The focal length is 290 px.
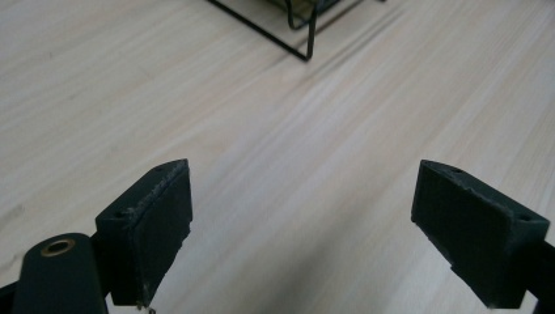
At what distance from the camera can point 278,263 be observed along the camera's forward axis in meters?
0.140

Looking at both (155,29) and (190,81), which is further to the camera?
(155,29)

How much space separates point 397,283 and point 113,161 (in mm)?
168

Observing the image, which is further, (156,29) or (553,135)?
(156,29)

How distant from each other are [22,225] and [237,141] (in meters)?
0.122

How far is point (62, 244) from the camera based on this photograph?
0.061 m

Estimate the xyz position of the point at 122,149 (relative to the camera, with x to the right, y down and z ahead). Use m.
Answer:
(-0.094, -0.005, 0.172)

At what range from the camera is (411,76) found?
0.203 meters

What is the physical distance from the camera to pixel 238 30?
0.227m

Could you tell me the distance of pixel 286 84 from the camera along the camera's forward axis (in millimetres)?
198

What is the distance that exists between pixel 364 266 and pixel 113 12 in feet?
0.898

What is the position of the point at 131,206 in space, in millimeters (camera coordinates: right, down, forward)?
(-34, 12, 67)

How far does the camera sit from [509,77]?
20.2 centimetres

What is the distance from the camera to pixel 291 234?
5.78 inches

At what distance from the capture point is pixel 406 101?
0.191 meters

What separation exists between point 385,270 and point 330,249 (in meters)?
0.028

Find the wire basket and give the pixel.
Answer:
(312,37)

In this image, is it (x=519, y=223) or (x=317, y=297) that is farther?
(x=317, y=297)
